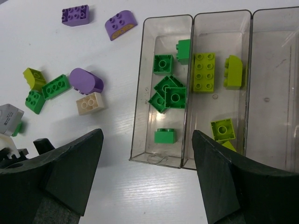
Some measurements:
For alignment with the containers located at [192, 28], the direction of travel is right.
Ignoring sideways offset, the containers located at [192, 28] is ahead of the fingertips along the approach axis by 18 cm.
